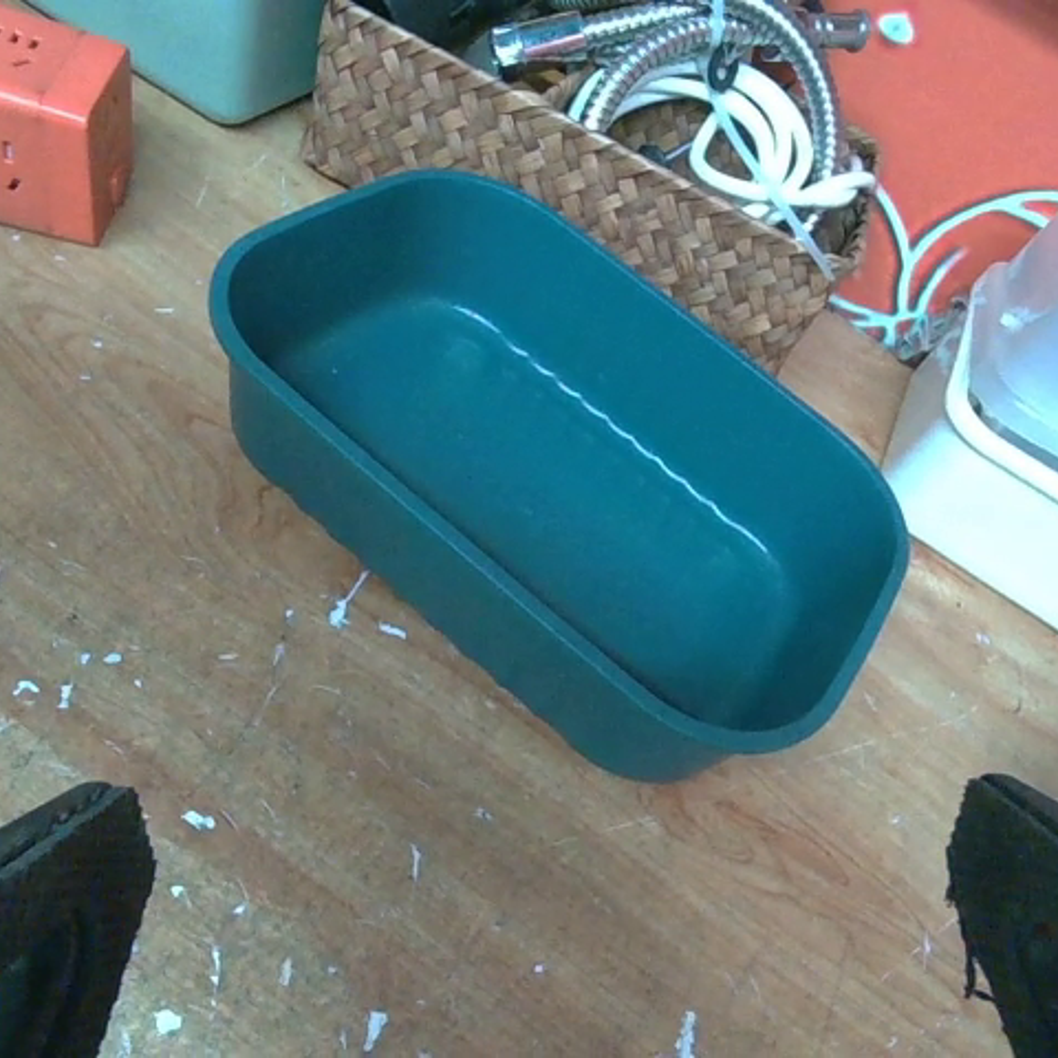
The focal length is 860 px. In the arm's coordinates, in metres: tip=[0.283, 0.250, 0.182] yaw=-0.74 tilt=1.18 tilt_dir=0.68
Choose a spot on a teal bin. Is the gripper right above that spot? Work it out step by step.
Teal bin: at (660, 549)
Spot straight below the gripper: (327, 1040)
Error right in the picture ≈ 0.104 m
Error up in the picture ≈ 0.179 m
Picture right, in the arm's axes = (cos(yaw), sin(yaw)) = (cos(-0.74), sin(-0.74)) = (0.738, -0.674)
Picture up, in the arm's axes = (-sin(yaw), cos(yaw)) = (0.674, 0.738)
Move = error right * picture right + error up * picture up = 0.104 * (0.738, -0.674) + 0.179 * (0.674, 0.738) = (0.197, 0.062) m
Goal = tip + move = (0.283, 0.250) + (0.197, 0.062) = (0.480, 0.312) m
Distance to move = sqrt(0.197^2 + 0.062^2) = 0.207 m
Lined up (within 0.02 m)? 0.207 >= 0.02, so no
